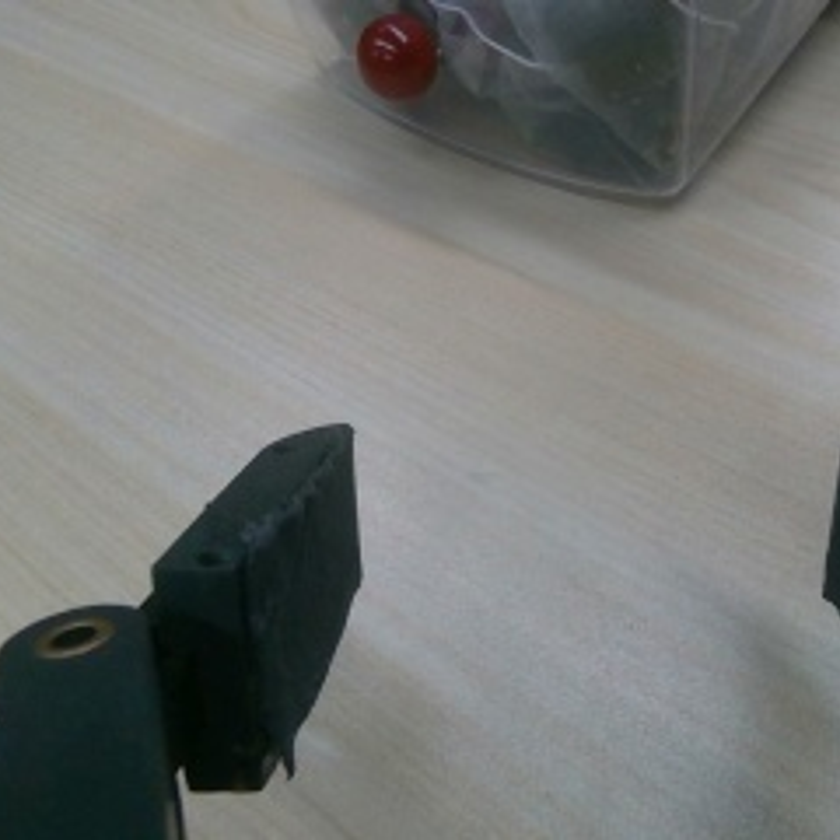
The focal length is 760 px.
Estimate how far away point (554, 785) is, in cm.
10.8
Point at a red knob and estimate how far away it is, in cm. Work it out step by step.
Pixel: (397, 43)
Edge pixels: (358, 57), (439, 57)
Apparent span = 439 - 358 = 81 px
Real span: about 1.7 cm
Distance from the camera = focal length * real span / apparent span = 760 * 1.7 / 81 = 16.0 cm
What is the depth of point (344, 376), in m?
0.153
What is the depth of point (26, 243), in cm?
18.1
